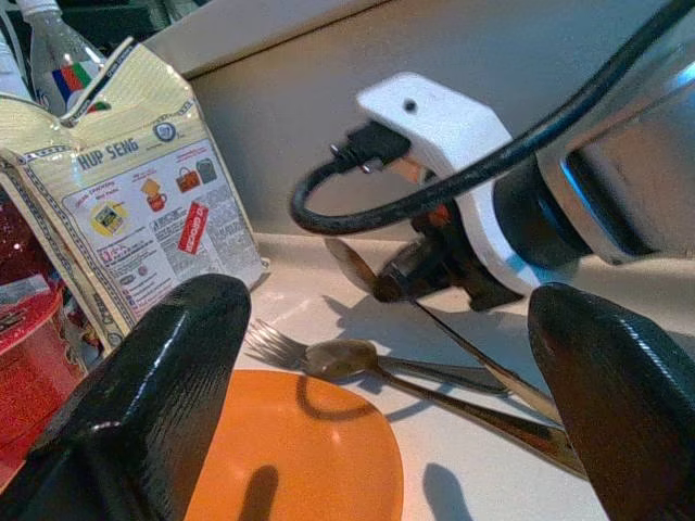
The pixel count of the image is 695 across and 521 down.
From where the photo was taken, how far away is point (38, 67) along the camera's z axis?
0.367 m

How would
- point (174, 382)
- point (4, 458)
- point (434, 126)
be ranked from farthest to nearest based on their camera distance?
1. point (4, 458)
2. point (434, 126)
3. point (174, 382)

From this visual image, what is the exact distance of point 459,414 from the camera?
21.8 centimetres

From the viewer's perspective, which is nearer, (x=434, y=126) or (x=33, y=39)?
(x=434, y=126)

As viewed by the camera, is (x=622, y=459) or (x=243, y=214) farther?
(x=243, y=214)

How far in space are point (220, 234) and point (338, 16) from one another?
0.202 m

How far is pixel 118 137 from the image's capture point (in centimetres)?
32.0

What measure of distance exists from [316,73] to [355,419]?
0.231 meters

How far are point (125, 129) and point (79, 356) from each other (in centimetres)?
17.1

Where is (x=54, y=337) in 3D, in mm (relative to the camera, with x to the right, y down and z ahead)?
(-195, 51, 288)

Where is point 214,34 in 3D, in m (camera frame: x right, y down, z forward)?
(-0.100, -0.165, 0.320)

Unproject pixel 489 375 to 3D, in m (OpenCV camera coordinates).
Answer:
(0.073, 0.062, 0.234)

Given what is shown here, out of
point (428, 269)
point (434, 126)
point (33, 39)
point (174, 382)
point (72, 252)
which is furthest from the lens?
point (33, 39)

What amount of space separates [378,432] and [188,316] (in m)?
0.158

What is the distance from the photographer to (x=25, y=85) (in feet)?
1.591

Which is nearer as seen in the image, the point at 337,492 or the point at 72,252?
the point at 337,492

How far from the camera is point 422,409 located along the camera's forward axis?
22.7 cm

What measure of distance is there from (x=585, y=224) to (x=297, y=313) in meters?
0.254

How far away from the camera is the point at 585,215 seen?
14.3 cm

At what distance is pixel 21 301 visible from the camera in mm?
321

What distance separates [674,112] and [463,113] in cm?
7.3

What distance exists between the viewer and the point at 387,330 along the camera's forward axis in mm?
300

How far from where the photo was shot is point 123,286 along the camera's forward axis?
1.059 feet
